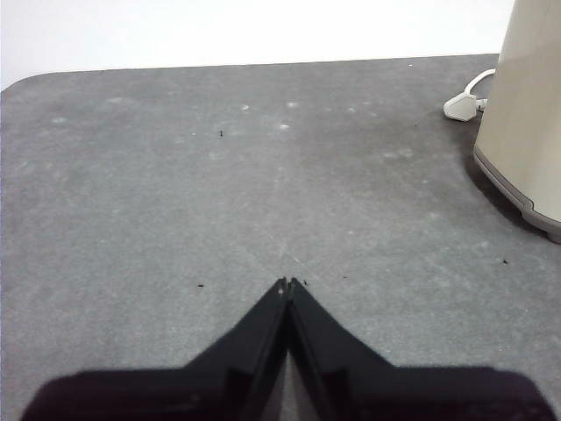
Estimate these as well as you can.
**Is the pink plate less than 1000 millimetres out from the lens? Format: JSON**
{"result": null}

**Can you see a white plug? Format: JSON**
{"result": true}

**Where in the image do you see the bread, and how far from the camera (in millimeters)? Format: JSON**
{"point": null, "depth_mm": null}

